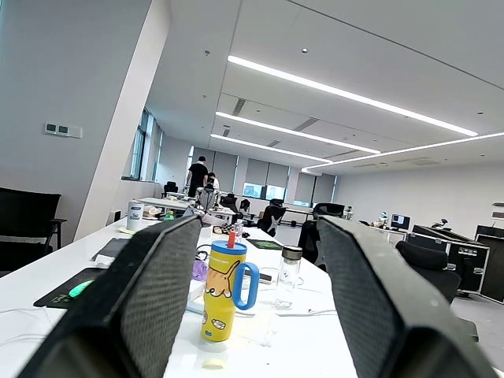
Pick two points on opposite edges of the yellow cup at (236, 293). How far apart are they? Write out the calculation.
True size ≈ 11.3 cm
Endpoints: (205, 289), (256, 296)
Size in pixels = √((256 − 205)² + (296 − 289)²) = 51 px
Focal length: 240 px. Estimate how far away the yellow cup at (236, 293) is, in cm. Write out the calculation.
Distance = focal length × true size / size in pixels = 240 × 11.3 / 51 = 53.2 cm
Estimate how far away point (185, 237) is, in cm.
8.5
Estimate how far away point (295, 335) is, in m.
0.591
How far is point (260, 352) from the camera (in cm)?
50.7
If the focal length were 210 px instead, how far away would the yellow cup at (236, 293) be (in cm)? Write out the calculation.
Distance = focal length × true size / size in pixels = 210 × 11.3 / 51 = 46.5 cm
